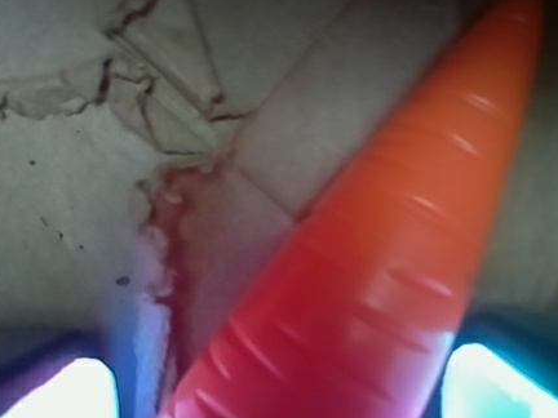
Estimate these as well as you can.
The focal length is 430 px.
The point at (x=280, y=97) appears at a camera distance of 2.7 inches.
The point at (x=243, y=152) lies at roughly 2.7 inches from the camera.
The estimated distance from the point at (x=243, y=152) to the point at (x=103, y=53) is 1.1 inches.
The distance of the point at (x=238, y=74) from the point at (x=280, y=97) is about 0.3 inches.
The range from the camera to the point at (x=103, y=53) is 2.5 inches.
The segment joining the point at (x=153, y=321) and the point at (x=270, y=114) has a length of 1.6 inches.
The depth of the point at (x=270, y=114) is 2.7 inches.
